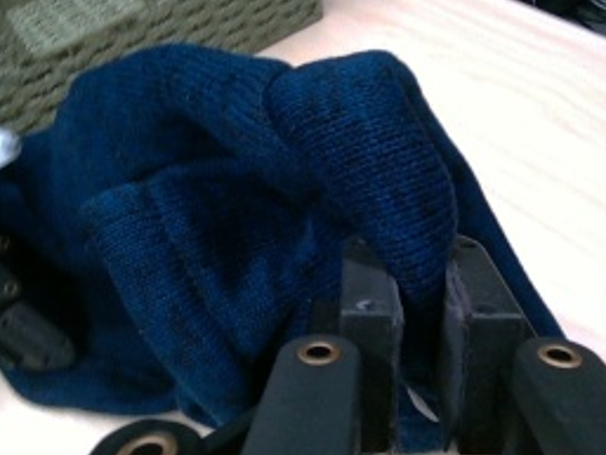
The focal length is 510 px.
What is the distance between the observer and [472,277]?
81 mm

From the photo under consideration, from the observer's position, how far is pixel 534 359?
0.064 m

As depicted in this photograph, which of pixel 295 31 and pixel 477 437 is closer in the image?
pixel 477 437

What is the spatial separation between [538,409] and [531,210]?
0.271m

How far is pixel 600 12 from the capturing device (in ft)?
4.992

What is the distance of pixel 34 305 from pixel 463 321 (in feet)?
0.812

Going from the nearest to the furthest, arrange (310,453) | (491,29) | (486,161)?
(310,453), (486,161), (491,29)

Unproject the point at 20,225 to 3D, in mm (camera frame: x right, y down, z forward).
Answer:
(-137, -1, 265)

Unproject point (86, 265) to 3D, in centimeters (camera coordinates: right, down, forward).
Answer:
(-10.9, 1.9, 27.3)

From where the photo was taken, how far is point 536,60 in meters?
0.389

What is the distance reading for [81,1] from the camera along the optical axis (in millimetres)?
345

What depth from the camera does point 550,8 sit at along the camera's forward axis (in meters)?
1.453

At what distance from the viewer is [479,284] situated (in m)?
0.079

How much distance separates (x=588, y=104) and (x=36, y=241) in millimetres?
360

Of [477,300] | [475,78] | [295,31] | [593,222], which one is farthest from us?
[295,31]

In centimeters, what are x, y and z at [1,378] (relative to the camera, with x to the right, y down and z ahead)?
(-16.0, 8.1, 29.1)

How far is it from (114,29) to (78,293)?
188 mm

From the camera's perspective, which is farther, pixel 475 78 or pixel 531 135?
pixel 475 78

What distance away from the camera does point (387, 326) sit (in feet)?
0.239

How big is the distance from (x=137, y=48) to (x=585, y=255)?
33.2cm

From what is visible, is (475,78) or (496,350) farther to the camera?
(475,78)

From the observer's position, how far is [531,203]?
0.305 m

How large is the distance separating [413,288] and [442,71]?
0.350m
